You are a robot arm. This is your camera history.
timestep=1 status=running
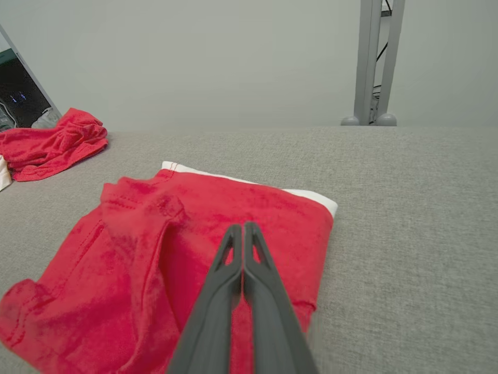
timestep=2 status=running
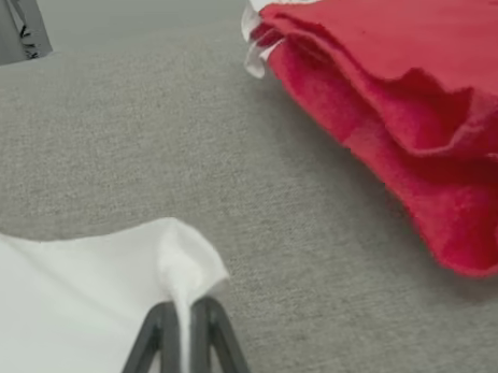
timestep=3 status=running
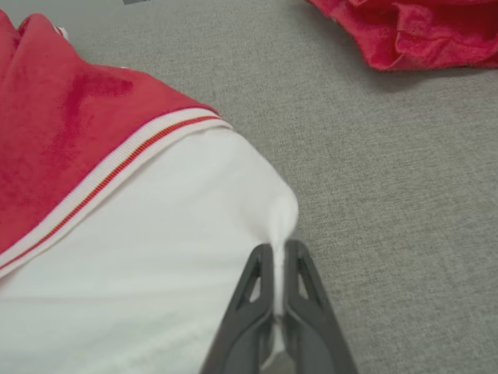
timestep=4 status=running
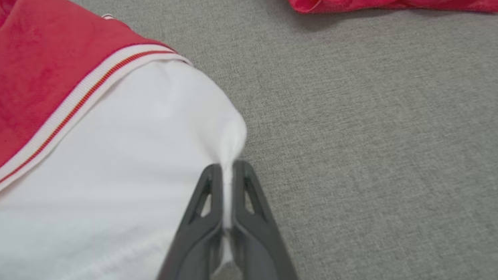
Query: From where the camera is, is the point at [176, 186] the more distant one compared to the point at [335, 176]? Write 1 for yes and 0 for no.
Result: 0
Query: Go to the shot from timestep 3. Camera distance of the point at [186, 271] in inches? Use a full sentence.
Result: Measured from the camera, the point at [186, 271] is 4.8 inches away.
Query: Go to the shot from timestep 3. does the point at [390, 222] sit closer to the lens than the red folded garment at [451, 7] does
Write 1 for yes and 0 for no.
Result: 1
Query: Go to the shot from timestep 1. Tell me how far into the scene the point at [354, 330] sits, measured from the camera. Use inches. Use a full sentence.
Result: The z-distance from the camera to the point at [354, 330] is 5.2 inches.
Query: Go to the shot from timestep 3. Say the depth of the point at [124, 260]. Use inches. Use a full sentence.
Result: The range from the camera to the point at [124, 260] is 5.1 inches.
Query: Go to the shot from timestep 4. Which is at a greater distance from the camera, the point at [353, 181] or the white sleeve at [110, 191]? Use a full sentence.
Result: Of the point at [353, 181] and the white sleeve at [110, 191], the one sitting further away is the point at [353, 181].
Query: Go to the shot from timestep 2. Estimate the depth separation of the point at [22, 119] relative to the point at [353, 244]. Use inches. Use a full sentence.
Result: The camera's distance to the point at [22, 119] is greater than its distance to the point at [353, 244] by 2.9 inches.
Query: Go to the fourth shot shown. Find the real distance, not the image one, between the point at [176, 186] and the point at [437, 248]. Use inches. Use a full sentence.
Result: In the real scene, the point at [176, 186] and the point at [437, 248] are separated by 4.0 inches, point to point.
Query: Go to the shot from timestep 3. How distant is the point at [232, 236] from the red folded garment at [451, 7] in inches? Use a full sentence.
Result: The 3D distance between the red folded garment at [451, 7] and the point at [232, 236] comes to 6.4 inches.
